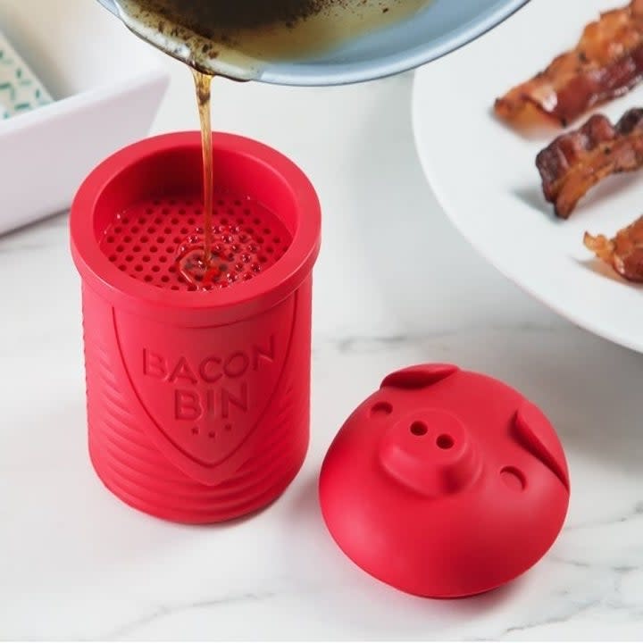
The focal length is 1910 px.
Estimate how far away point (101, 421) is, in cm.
70.0
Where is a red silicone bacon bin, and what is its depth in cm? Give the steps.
Position in the image: (196, 330)
Endpoints: (194, 132), (199, 521)
Span in pixels = sqrt((199 - 194)^2 + (521 - 132)^2) = 389 px
Actual span: about 14.0 cm
Distance = focal length * actual span / span in pixels = 1910 * 14.0 / 389 = 68.7 cm
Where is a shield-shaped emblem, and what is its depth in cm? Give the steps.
Position in the image: (204, 383)
Endpoints: (151, 433), (292, 304)
Span in pixels = sqrt((292 - 151)^2 + (433 - 304)^2) = 191 px
Actual span: about 6.7 cm
Distance = focal length * actual span / span in pixels = 1910 * 6.7 / 191 = 67.0 cm
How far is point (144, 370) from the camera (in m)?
0.667
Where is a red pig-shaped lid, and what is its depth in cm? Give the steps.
Position in the image: (445, 482)
Endpoints: (320, 484), (568, 482)
Span in pixels = sqrt((568 - 320)^2 + (484 - 482)^2) = 248 px
Actual span: about 8.8 cm
Distance = focal length * actual span / span in pixels = 1910 * 8.8 / 248 = 67.8 cm
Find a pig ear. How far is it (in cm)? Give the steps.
Position in the image: (540, 440)
Endpoints: (520, 406), (569, 488)
Span in pixels = sqrt((569 - 520)^2 + (488 - 406)^2) = 96 px
Actual span: about 3.4 cm
Distance = focal length * actual span / span in pixels = 1910 * 3.4 / 96 = 67.6 cm
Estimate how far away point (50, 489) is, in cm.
72.4
